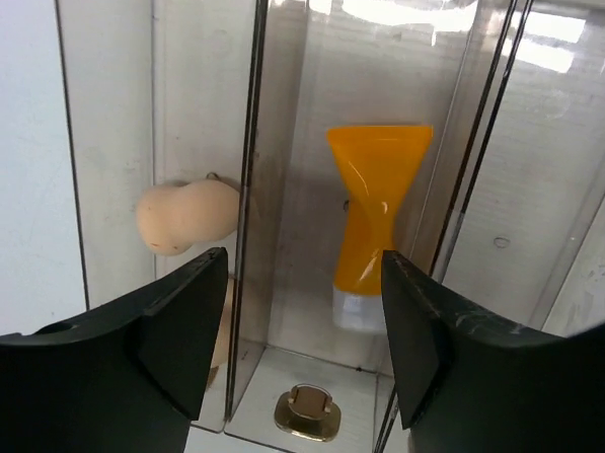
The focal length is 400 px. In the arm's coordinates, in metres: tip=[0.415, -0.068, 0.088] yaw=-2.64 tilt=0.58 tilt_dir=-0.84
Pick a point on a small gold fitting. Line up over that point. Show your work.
Small gold fitting: at (305, 412)
Spot straight below the gripper: (328, 203)
Gap right in the picture ≈ -0.007 m
Gap up in the picture ≈ -0.111 m
Picture right, in the arm's axes = (cos(yaw), sin(yaw)) = (cos(-2.64), sin(-2.64)) = (-0.877, -0.481)
Picture up, in the arm's axes = (-sin(yaw), cos(yaw)) = (0.481, -0.877)
Move = gap right · picture right + gap up · picture up = -0.007 · (-0.877, -0.481) + (-0.111) · (0.481, -0.877) = (-0.047, 0.101) m
New position = tip + move = (0.415, -0.068) + (-0.047, 0.101) = (0.368, 0.033) m
Length of the move = √((-0.047)² + 0.101²) = 0.111 m
Already lined up (within 0.02 m)? 0.111 ≥ 0.02, so no
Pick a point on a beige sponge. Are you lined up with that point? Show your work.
Beige sponge: at (182, 215)
Spot straight below the gripper: (328, 203)
Gap right in the picture ≈ -0.067 m
Gap up in the picture ≈ 0.001 m
Picture right, in the arm's axes = (cos(yaw), sin(yaw)) = (cos(-2.64), sin(-2.64)) = (-0.877, -0.481)
Picture up, in the arm's axes = (-sin(yaw), cos(yaw)) = (0.481, -0.877)
Move = gap right · picture right + gap up · picture up = -0.067 · (-0.877, -0.481) + 0.001 · (0.481, -0.877) = (0.059, 0.031) m
New position = tip + move = (0.415, -0.068) + (0.059, 0.031) = (0.474, -0.037) m
Length of the move = √(0.059² + 0.031²) = 0.067 m
Lined up (within 0.02 m)? 0.067 ≥ 0.02, so no
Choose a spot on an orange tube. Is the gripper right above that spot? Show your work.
Orange tube: at (375, 210)
Spot straight below the gripper: (328, 203)
Gap right in the picture ≈ 0.026 m
Gap up in the picture ≈ 0.011 m
Picture right, in the arm's axes = (cos(yaw), sin(yaw)) = (cos(-2.64), sin(-2.64)) = (-0.877, -0.481)
Picture up, in the arm's axes = (-sin(yaw), cos(yaw)) = (0.481, -0.877)
Move = gap right · picture right + gap up · picture up = 0.026 · (-0.877, -0.481) + 0.011 · (0.481, -0.877) = (-0.018, -0.022) m
New position = tip + move = (0.415, -0.068) + (-0.018, -0.022) = (0.397, -0.090) m
Length of the move = √((-0.018)² + (-0.022)²) = 0.028 m
Lined up (within 0.02 m)? 0.028 ≥ 0.02, so no
